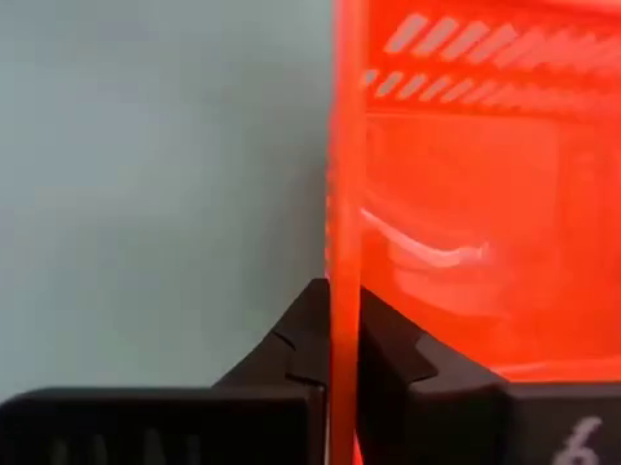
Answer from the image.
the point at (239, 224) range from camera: 142 millimeters
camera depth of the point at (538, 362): 155 millimeters
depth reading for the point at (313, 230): 143 millimeters
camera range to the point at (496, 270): 149 millimeters
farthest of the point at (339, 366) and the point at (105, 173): The point at (105, 173)
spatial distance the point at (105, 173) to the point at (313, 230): 72 millimeters
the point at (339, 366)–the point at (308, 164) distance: 83 millimeters
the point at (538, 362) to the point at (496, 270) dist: 38 millimeters
